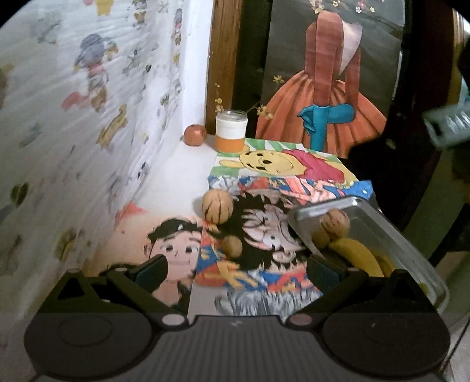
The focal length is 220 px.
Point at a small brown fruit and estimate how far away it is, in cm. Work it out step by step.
Position in the image: (231, 246)
Endpoints: (225, 236), (239, 256)
Size in pixels = √((239 - 225)² + (256 - 236)²) = 24 px
Actual size ≈ 3.3 cm
Distance = focal length · actual size / size in pixels = 220 · 3.3 / 24 = 30.2 cm
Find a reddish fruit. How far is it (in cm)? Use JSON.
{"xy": [194, 134], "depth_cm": 57.0}
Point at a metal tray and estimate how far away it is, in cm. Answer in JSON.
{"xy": [390, 232], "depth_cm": 34.2}
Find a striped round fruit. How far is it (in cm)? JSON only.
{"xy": [335, 224], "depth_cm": 30.5}
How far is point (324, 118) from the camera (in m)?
0.81
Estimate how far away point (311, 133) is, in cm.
85.8
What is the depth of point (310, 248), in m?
0.30
